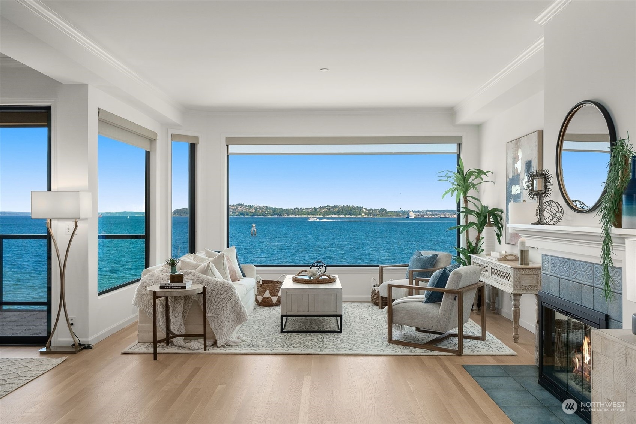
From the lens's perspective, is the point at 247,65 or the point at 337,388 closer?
the point at 337,388

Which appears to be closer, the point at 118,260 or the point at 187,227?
the point at 118,260

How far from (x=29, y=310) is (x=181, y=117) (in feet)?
10.6

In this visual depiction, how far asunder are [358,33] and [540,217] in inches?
83.8

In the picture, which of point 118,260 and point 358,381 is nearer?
point 358,381

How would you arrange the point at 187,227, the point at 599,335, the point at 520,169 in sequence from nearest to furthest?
the point at 599,335, the point at 520,169, the point at 187,227

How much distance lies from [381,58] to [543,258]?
240 centimetres

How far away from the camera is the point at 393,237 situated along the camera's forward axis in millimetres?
26406

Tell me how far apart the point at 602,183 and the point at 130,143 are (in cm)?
500

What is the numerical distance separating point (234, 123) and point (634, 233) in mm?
5663

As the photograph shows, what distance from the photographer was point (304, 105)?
20.7ft

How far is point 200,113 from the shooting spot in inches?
263

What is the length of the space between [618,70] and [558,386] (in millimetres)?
2171

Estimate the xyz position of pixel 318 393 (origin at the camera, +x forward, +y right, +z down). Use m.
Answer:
(3.21, 0.00, 1.35)

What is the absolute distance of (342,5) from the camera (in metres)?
3.18

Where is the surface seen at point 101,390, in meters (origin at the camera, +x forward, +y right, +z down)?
(3.24, -1.63, 1.34)

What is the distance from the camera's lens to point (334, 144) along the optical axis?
6.66 m

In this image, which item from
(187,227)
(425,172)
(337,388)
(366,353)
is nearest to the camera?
(337,388)

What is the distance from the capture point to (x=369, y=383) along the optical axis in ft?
11.1

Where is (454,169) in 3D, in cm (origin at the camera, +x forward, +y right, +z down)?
(2333, 737, -232)

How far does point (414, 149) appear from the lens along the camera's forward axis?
7973 millimetres

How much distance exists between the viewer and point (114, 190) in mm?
5207

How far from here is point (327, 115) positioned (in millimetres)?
6695
